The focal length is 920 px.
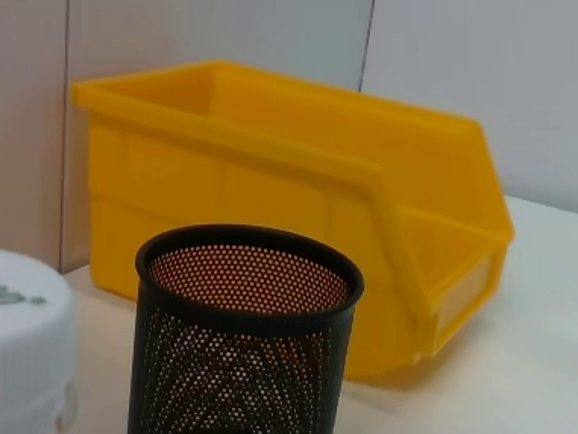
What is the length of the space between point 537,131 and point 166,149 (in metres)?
0.442

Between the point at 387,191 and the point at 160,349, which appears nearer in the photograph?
the point at 160,349

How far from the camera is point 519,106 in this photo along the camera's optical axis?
814 mm

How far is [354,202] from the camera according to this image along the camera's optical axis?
1.390 feet

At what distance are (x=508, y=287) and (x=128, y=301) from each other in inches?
10.01

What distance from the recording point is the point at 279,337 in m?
0.302

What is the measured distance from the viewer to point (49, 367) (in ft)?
0.393

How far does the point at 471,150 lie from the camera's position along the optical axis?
0.530m

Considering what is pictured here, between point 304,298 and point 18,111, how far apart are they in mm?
207

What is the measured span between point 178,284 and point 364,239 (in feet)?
0.344

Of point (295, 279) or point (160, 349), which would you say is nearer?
point (160, 349)

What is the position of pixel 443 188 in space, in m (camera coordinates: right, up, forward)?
(0.090, 0.016, 0.541)

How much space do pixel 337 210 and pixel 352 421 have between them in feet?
0.328

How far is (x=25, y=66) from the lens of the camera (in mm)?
480

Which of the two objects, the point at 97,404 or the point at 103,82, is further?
the point at 103,82

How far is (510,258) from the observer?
0.665m

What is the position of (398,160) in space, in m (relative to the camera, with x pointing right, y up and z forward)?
(0.065, 0.034, 0.550)

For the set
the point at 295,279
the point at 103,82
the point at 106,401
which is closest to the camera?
the point at 295,279

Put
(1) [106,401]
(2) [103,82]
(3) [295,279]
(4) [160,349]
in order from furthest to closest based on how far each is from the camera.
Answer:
(2) [103,82] → (1) [106,401] → (3) [295,279] → (4) [160,349]

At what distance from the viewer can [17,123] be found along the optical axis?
48.6cm

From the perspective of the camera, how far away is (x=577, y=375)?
50.4 centimetres

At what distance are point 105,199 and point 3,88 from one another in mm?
77

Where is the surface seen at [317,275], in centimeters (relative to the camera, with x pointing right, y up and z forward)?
(1.1, -2.3, 36.0)
